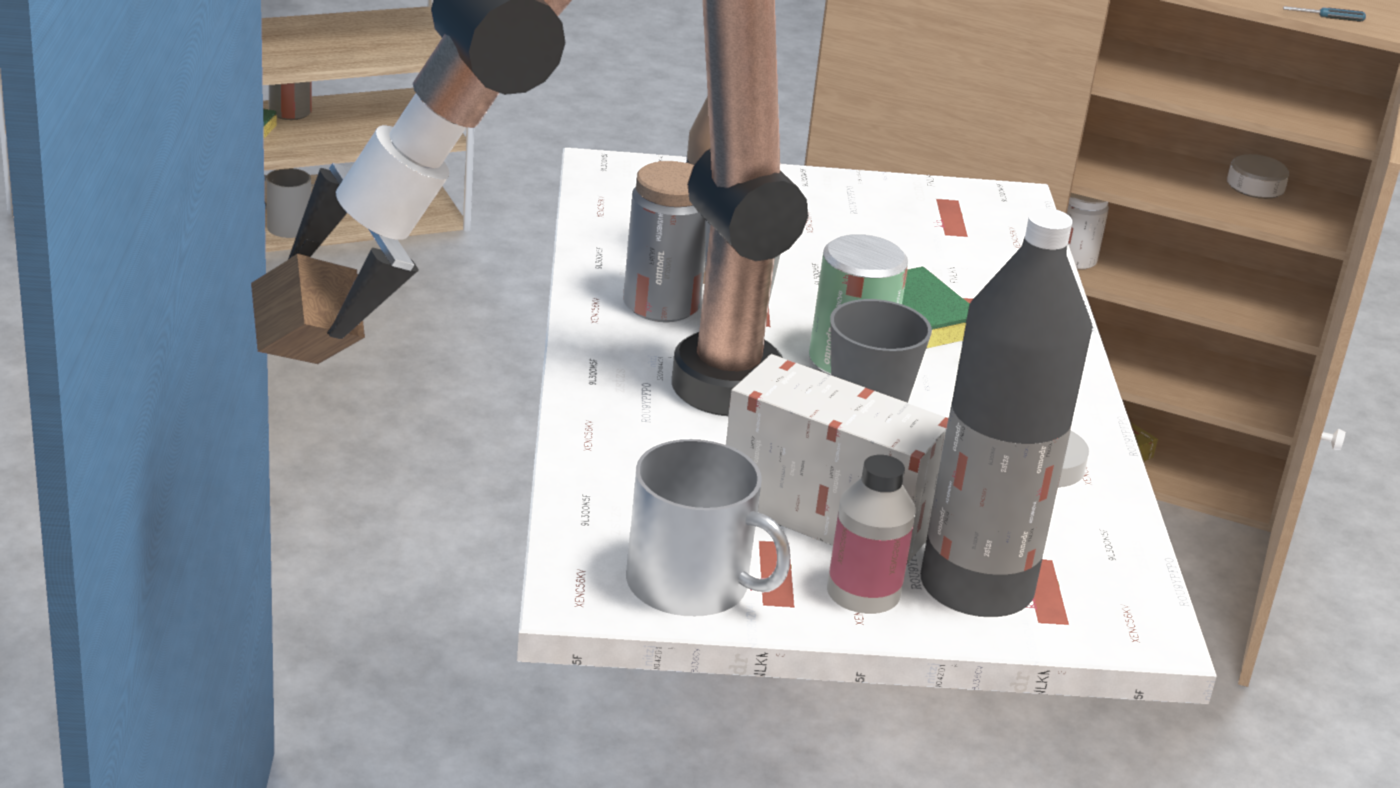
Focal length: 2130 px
estimated depth of the jar at column 664, row 245: 1.86 m
estimated depth of the bottle at column 872, row 539: 1.54 m
pixel column 946, row 693 minus pixel column 249, row 738 depth: 0.45 m
pixel column 754, row 340 depth from viewpoint: 1.77 m
